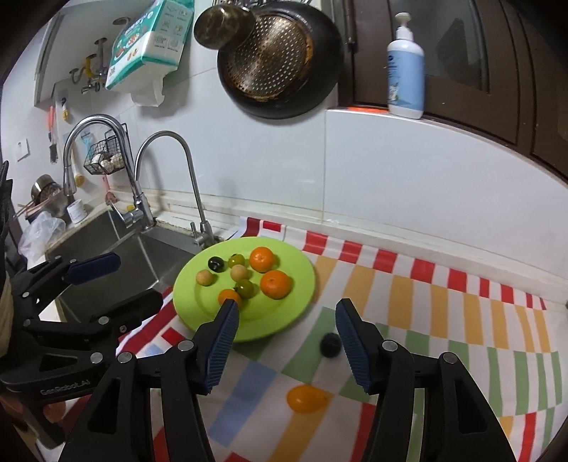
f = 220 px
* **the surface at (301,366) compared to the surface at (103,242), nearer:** The surface at (301,366)
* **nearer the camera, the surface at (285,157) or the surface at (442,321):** The surface at (442,321)
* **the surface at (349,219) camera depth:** 38.3 cm
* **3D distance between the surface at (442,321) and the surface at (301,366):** 21.5 cm
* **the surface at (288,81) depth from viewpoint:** 25.1 cm
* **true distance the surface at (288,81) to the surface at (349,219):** 25.4 cm
